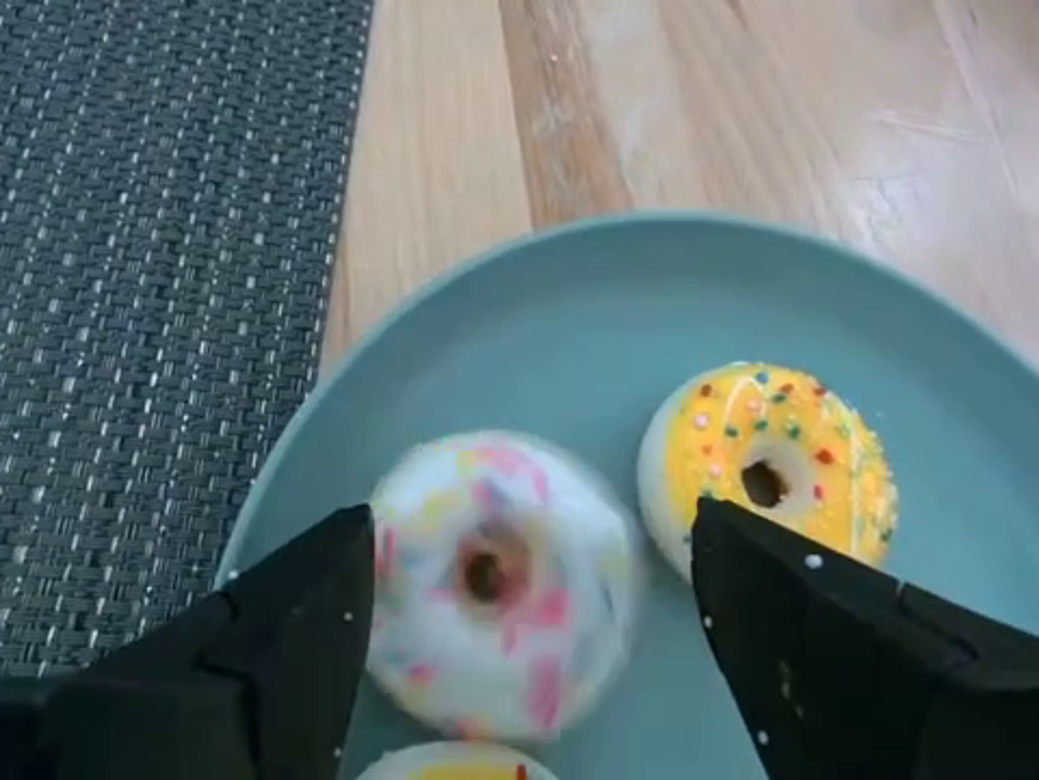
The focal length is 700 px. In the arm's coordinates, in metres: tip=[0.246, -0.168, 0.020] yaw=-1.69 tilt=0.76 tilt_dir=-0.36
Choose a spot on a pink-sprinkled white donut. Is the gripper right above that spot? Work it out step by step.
Pink-sprinkled white donut: at (501, 575)
Going straight down, the gripper lands at: (520, 524)
Offset right in the picture ≈ -0.002 m
Offset up in the picture ≈ -0.007 m
Picture right, in the arm's axes = (cos(yaw), sin(yaw)) = (cos(-1.69), sin(-1.69)) = (-0.119, -0.993)
Picture up, in the arm's axes = (-sin(yaw), cos(yaw)) = (0.993, -0.119)
Move = offset right × picture right + offset up × picture up = -0.002 × (-0.119, -0.993) + (-0.007) × (0.993, -0.119) = (-0.007, 0.003) m
Goal = tip + move = (0.246, -0.168) + (-0.007, 0.003) = (0.239, -0.165) m
Distance to move = √((-0.007)² + 0.003²) = 0.008 m
Lined up (within 0.02 m)? 0.008 < 0.02, so yes
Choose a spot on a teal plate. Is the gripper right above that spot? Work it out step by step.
Teal plate: at (977, 345)
Going straight down, the gripper lands at: (520, 524)
Offset right in the picture ≈ 0.110 m
Offset up in the picture ≈ 0.046 m
Picture right, in the arm's axes = (cos(yaw), sin(yaw)) = (cos(-1.69), sin(-1.69)) = (-0.119, -0.993)
Picture up, in the arm's axes = (-sin(yaw), cos(yaw)) = (0.993, -0.119)
Move = offset right × picture right + offset up × picture up = 0.110 × (-0.119, -0.993) + 0.046 × (0.993, -0.119) = (0.033, -0.115) m
Goal = tip + move = (0.246, -0.168) + (0.033, -0.115) = (0.279, -0.283) m
Distance to move = √(0.033² + (-0.115)²) = 0.120 m
Lined up (within 0.02 m)? 0.120 ≥ 0.02, so no
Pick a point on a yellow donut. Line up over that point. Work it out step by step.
Yellow donut: at (767, 460)
Going straight down, the gripper lands at: (520, 524)
Offset right in the picture ≈ 0.050 m
Offset up in the picture ≈ 0.015 m
Picture right, in the arm's axes = (cos(yaw), sin(yaw)) = (cos(-1.69), sin(-1.69)) = (-0.119, -0.993)
Picture up, in the arm's axes = (-sin(yaw), cos(yaw)) = (0.993, -0.119)
Move = offset right × picture right + offset up × picture up = 0.050 × (-0.119, -0.993) + 0.015 × (0.993, -0.119) = (0.009, -0.051) m
Goal = tip + move = (0.246, -0.168) + (0.009, -0.051) = (0.255, -0.219) m
Distance to move = √(0.009² + (-0.051)²) = 0.052 m
Lined up already (within 0.02 m)? 0.052 ≥ 0.02, so no
